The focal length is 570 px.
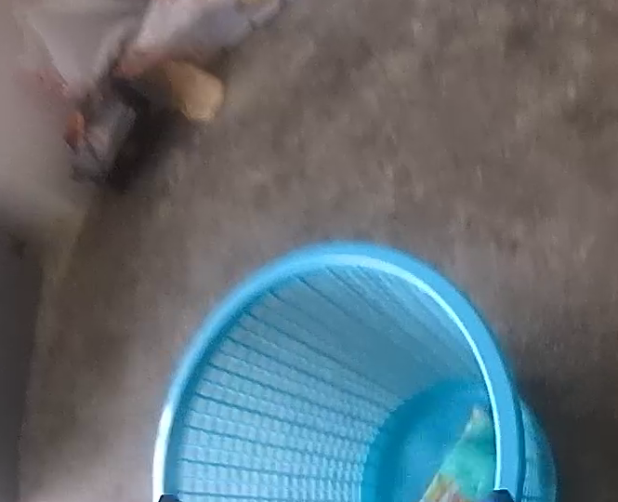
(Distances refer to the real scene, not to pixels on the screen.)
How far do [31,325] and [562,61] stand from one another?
1079 millimetres

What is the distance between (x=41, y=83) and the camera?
1123mm

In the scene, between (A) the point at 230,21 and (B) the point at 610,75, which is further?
(A) the point at 230,21

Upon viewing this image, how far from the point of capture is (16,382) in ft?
3.40

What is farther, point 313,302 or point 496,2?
point 496,2

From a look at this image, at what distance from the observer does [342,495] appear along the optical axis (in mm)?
445

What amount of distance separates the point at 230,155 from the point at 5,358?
0.63 meters

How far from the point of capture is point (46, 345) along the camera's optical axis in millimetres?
1041

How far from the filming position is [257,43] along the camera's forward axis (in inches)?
37.60

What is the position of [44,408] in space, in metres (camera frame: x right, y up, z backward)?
(-0.501, -0.274, -0.963)

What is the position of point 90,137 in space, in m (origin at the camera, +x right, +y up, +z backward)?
(-0.396, 0.221, -0.988)

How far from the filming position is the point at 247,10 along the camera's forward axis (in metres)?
0.97

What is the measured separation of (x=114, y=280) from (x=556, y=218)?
0.72 meters

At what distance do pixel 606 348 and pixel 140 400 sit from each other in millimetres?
614

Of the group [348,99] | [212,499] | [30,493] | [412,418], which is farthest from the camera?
[30,493]

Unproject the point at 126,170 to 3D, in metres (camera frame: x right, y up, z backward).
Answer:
(-0.351, 0.166, -1.074)

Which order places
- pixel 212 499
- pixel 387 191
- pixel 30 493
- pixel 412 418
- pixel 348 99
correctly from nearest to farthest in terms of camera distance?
pixel 212 499, pixel 412 418, pixel 387 191, pixel 348 99, pixel 30 493

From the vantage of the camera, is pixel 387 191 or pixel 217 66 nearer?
pixel 387 191

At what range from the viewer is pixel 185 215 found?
2.850ft

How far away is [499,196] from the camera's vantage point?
0.53 meters

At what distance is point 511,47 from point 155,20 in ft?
2.30

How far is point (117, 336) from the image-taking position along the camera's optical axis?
87.2 centimetres

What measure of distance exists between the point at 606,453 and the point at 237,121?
705 millimetres
